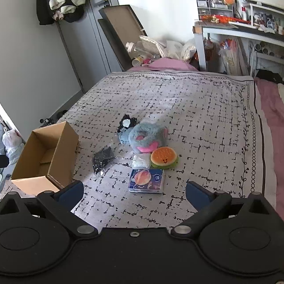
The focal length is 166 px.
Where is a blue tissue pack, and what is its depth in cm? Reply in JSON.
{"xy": [147, 181], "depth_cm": 33.9}
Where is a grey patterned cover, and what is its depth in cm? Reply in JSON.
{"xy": [185, 102], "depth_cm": 53.7}
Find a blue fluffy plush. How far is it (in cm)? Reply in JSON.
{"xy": [148, 137], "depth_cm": 37.9}
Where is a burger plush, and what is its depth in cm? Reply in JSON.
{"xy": [164, 158], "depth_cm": 36.4}
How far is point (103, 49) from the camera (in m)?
1.38
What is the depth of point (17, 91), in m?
1.18
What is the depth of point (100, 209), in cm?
34.6
